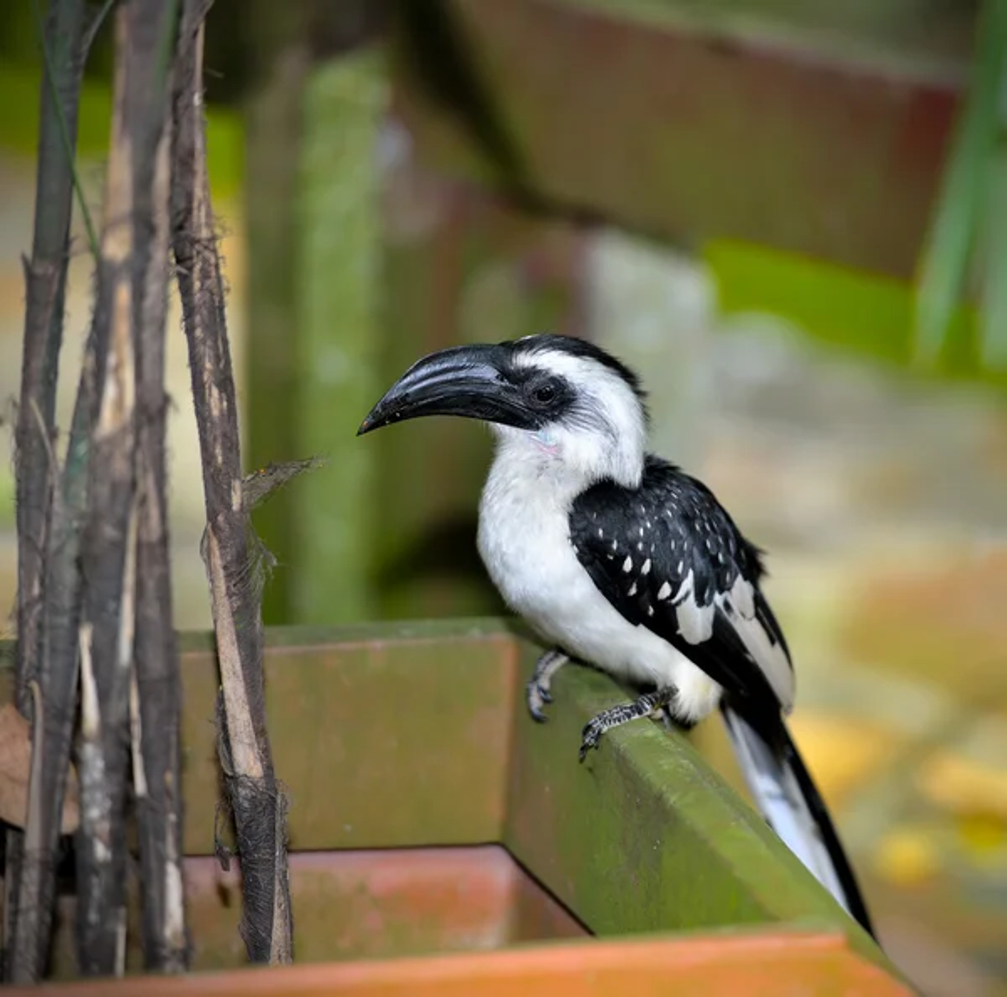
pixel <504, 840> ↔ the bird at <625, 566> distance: 0.15 meters
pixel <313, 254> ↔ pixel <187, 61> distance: 0.67 meters
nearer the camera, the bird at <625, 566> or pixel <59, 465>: Pixel <59, 465>
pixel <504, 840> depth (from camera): 1.21 meters
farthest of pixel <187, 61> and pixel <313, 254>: Pixel <313, 254>
